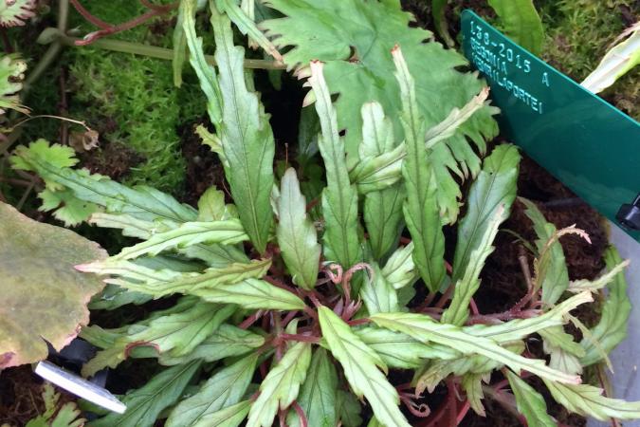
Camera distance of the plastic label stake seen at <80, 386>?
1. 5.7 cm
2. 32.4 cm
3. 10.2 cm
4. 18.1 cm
2
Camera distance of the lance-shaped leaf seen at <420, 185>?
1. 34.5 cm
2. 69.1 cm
1
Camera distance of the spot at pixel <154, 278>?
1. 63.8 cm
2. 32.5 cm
2
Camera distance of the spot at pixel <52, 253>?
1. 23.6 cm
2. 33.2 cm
2
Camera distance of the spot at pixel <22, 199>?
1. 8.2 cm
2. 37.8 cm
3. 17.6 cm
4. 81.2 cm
2
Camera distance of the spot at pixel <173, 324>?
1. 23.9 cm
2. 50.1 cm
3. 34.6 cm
3
